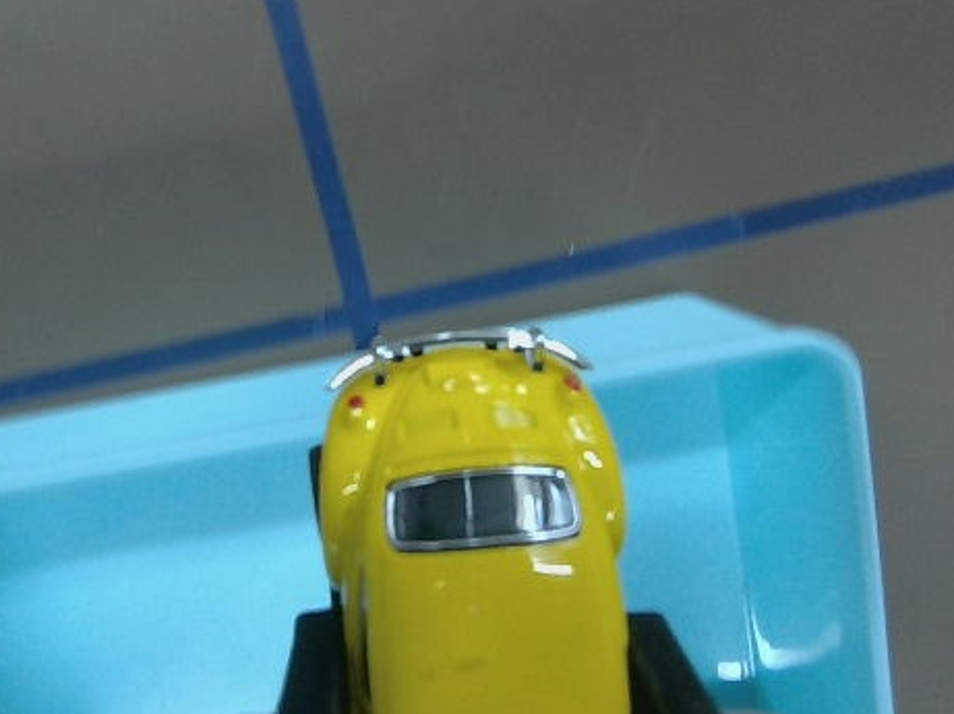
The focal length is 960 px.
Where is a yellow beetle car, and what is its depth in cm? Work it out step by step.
Location: (472, 501)
Edge pixels: (329, 578), (615, 571)
Apparent size = √((615 - 329)² + (578 - 571)²) = 286 px
Real size ≈ 4.2 cm
Distance from the camera = focal length × real size / apparent size = 960 × 4.2 / 286 = 14.1 cm
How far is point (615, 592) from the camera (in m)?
0.135
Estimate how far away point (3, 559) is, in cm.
36.9
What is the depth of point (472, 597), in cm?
12.9
